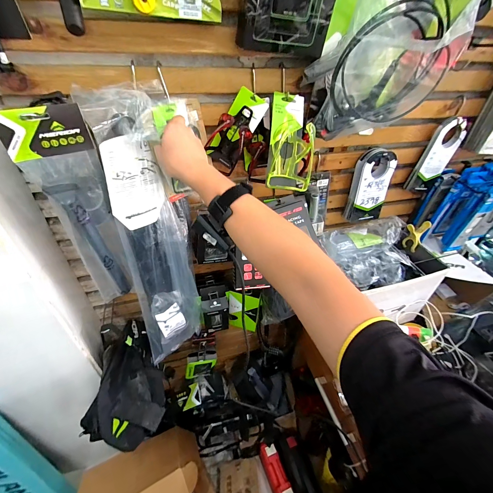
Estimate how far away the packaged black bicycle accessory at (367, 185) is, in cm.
73.9
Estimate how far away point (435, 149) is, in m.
0.727
